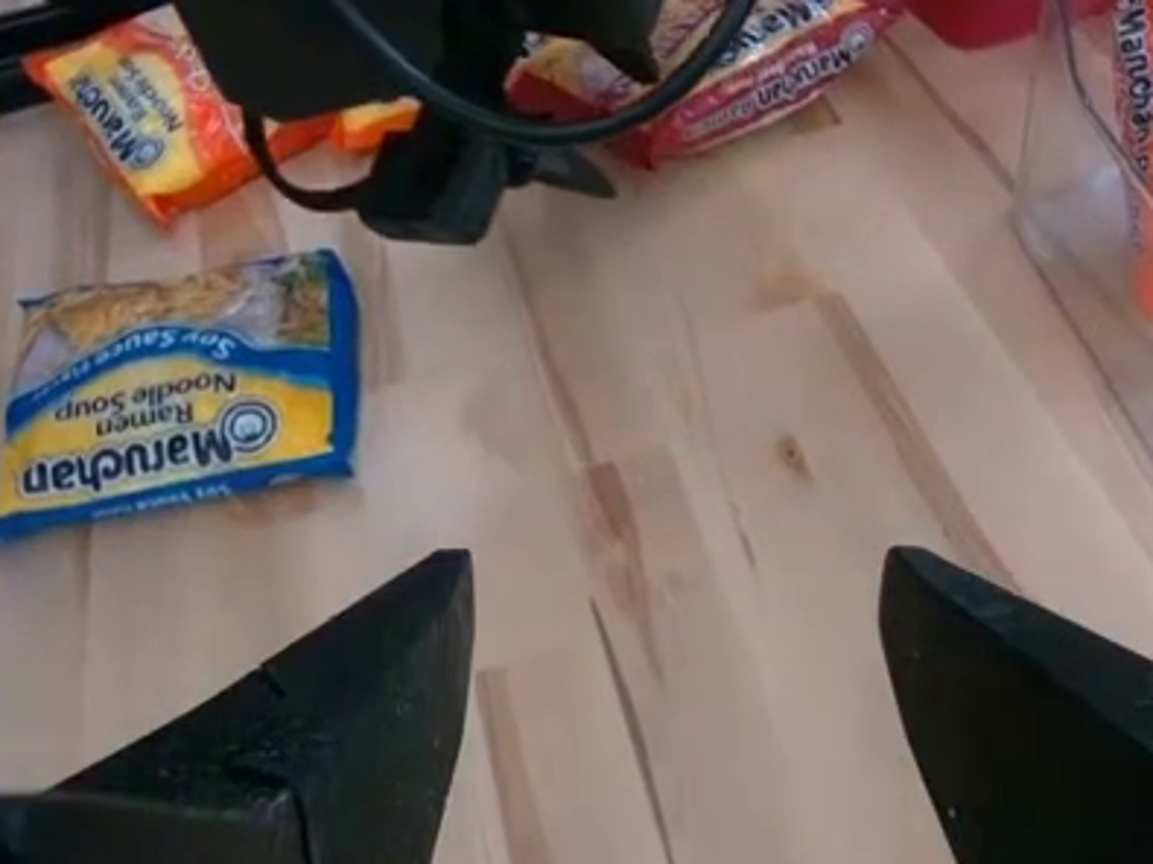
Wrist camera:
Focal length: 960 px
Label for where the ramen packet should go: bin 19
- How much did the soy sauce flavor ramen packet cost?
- Can't tell from the photo.
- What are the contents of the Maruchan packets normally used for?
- Making noodle soup to eat.
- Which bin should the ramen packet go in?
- The ramen packet should go in bin 19.
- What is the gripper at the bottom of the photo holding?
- The gripper isn't holding anything; its jaws are open and empty.
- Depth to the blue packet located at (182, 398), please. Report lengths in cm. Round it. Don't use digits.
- thirty-five centimetres
